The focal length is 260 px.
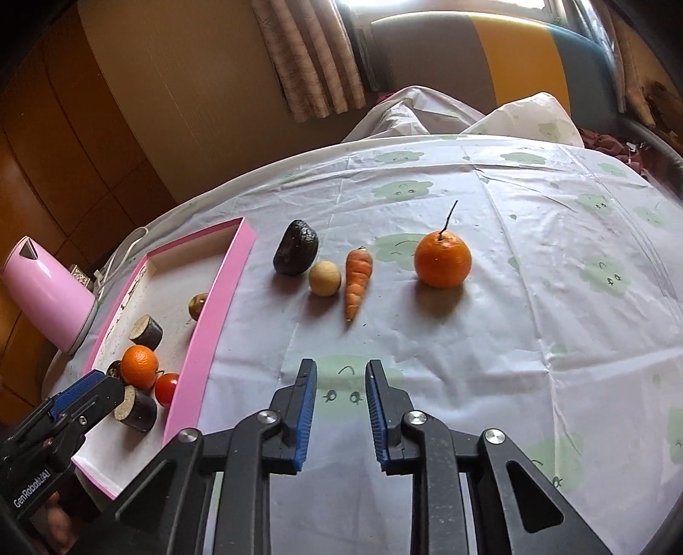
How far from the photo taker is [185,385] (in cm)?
14.9

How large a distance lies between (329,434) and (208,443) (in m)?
0.08

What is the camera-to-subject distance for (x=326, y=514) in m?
0.10

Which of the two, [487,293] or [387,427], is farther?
[487,293]

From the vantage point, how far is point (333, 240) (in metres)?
0.24

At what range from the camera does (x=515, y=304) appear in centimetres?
14.7

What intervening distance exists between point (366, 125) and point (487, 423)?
0.72 meters

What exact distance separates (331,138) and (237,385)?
1.20m

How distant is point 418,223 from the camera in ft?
0.74

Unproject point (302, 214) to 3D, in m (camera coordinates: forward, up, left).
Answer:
(0.290, 0.096, 0.043)

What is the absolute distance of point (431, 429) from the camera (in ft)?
0.23

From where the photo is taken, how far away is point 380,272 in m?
0.20

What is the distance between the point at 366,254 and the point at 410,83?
34.77 inches

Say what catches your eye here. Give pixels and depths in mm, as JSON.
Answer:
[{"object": "tablecloth", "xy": [534, 325], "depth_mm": 133}, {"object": "stemmed orange tangerine", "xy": [443, 261], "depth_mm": 156}]

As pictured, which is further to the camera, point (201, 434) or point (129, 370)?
point (129, 370)

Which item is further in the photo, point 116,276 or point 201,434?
point 116,276

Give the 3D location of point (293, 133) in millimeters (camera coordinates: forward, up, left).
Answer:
(1062, 786, 223)

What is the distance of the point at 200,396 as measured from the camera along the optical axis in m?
0.16
